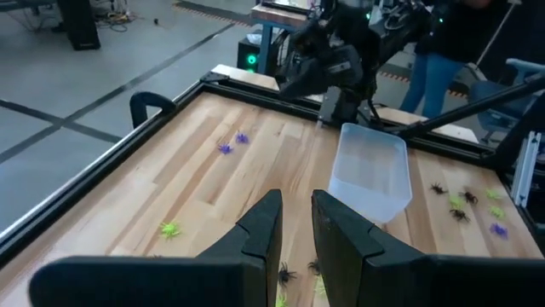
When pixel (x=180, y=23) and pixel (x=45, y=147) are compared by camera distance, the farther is pixel (x=180, y=23).
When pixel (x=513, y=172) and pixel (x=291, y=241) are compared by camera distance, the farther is pixel (x=513, y=172).
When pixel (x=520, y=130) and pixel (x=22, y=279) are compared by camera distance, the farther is pixel (x=520, y=130).
